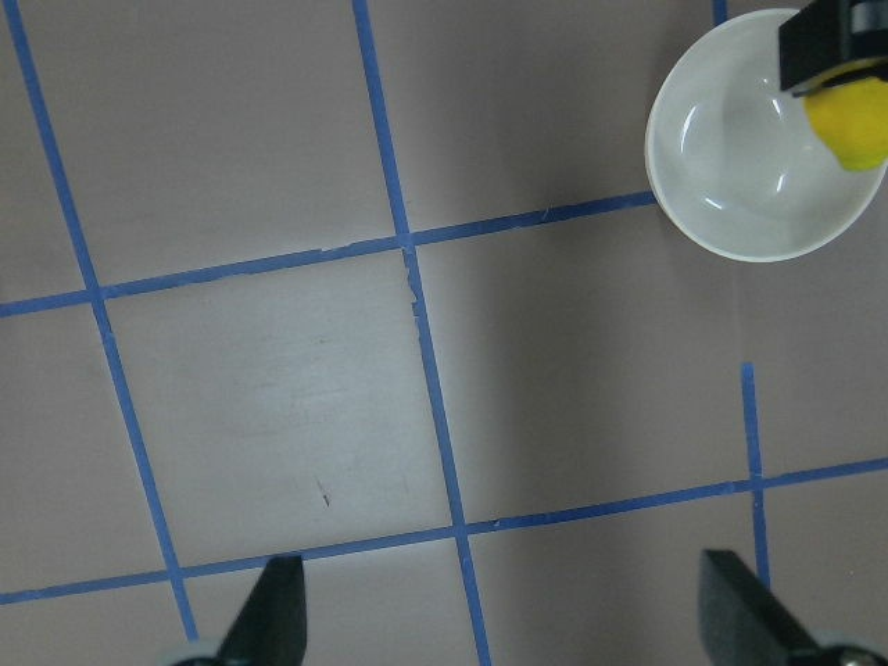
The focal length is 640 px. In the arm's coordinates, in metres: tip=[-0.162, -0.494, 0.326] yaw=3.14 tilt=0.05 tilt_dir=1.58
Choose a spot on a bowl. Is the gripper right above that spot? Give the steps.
Bowl: at (744, 179)
Spot straight below the gripper: (466, 338)
Gap right in the image: about 0.200 m
Gap up in the image: about 0.111 m
Image right, in the arm's axes = (cos(yaw), sin(yaw)) = (cos(3.14), sin(3.14)) = (-1.000, 0.002)
Image up, in the arm's axes = (-sin(yaw), cos(yaw)) = (-0.002, -1.000)
Move = gap right * image right + gap up * image up = 0.200 * (-1.000, 0.002) + 0.111 * (-0.002, -1.000) = (-0.200, -0.111) m
Target = tip + move = (-0.162, -0.494) + (-0.200, -0.111) = (-0.362, -0.605) m
Length of the move = sqrt((-0.200)^2 + (-0.111)^2) = 0.229 m
Lined up (within 0.02 m)? 0.229 >= 0.02, so no
